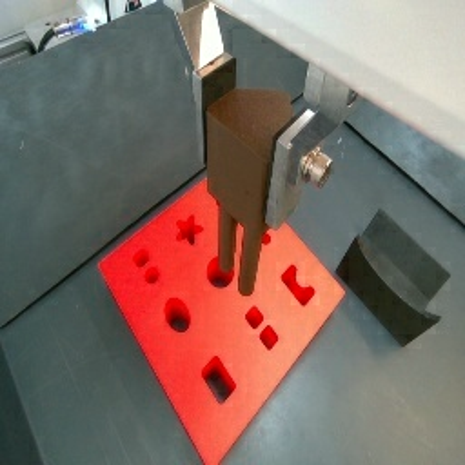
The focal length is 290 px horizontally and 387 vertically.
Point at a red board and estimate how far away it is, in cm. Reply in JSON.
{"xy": [217, 353], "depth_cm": 32.8}
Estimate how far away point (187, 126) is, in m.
0.481
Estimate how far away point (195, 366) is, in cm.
32.1
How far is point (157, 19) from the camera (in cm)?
43.9
